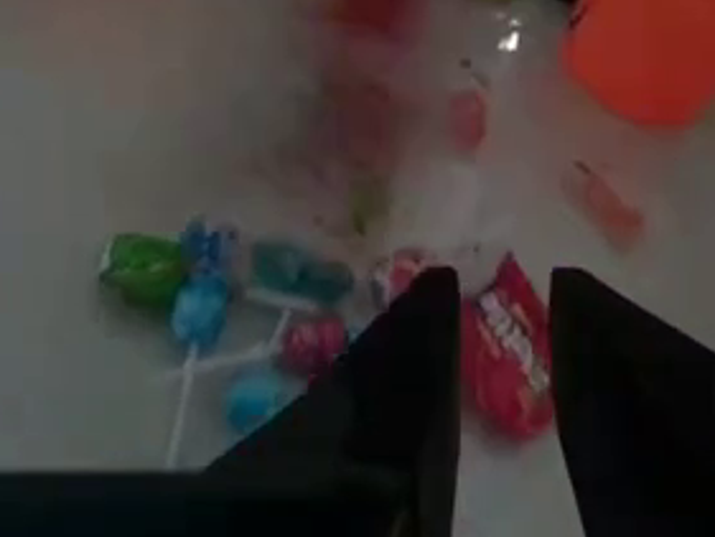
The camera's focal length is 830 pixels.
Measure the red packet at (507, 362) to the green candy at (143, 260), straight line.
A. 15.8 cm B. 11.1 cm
A. 15.8 cm
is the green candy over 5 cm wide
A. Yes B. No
B. No
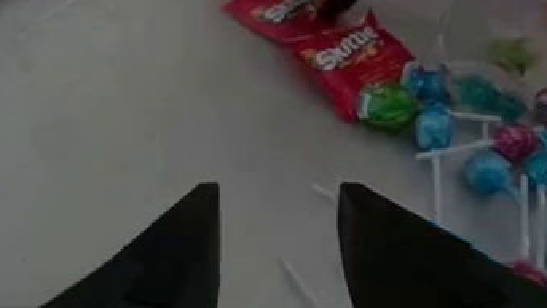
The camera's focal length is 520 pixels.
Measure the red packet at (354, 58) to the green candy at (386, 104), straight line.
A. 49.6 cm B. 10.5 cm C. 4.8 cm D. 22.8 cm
C. 4.8 cm
